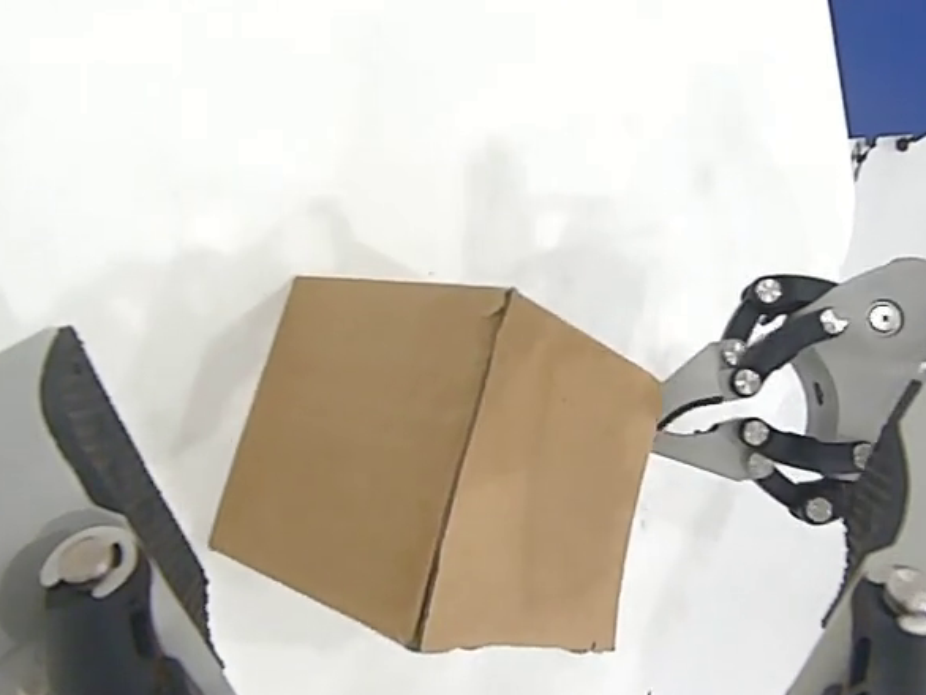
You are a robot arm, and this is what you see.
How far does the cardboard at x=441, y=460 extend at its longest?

About 111 mm.

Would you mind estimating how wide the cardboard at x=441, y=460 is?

About 79 mm.

